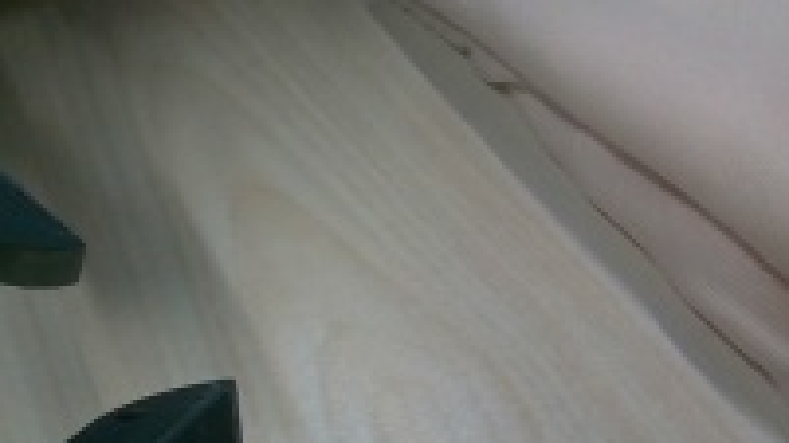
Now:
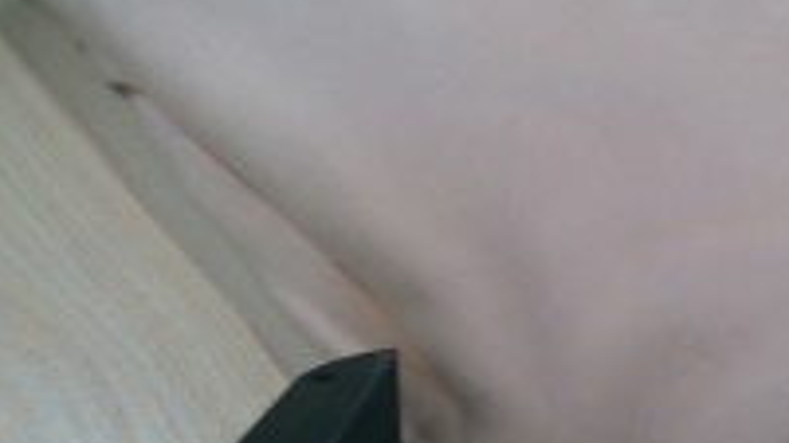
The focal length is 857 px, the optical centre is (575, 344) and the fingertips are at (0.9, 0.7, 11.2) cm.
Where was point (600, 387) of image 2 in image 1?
out of view
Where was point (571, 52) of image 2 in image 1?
out of view
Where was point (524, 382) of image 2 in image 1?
out of view
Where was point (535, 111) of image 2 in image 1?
out of view
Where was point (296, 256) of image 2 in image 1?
[718, 256]
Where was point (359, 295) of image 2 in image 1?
out of view
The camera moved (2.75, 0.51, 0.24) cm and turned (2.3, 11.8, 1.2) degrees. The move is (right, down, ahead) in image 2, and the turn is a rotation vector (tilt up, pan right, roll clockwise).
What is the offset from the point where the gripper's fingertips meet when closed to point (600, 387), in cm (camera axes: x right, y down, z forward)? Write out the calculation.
Match in image 1: out of view, so can't triangulate
Depth by eye ≈ 9.4 cm
Right of the camera = (x − centre x) × depth / focal length = (600 − 575) × 9.4 / 857 = 0.3 cm
Down from the camera = (y − centre y) × depth / focal length = (387 − 344) × 9.4 / 857 = 0.5 cm
Offset = (right, down, depth) − fingertips = (0.3, 0.5, 9.4) − (0.9, 0.7, 11.2) = (-0.6, -0.2, -1.8) cm
Between the fingers? yes
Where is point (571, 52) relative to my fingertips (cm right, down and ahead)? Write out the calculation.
Match in image 1: out of view, so can't triangulate
Depth by eye ≈ 11.1 cm
Right of the camera = (x − centre x) × depth / focal length = (571 − 575) × 11.1 / 857 = -0.1 cm
Down from the camera = (y − centre y) × depth / focal length = (52 − 344) × 11.1 / 857 = -3.8 cm
Offset = (right, down, depth) − fingertips = (-0.1, -3.8, 11.1) − (0.9, 0.7, 11.2) = (-1.0, -4.5, -0.1) cm
Between the fingers? no
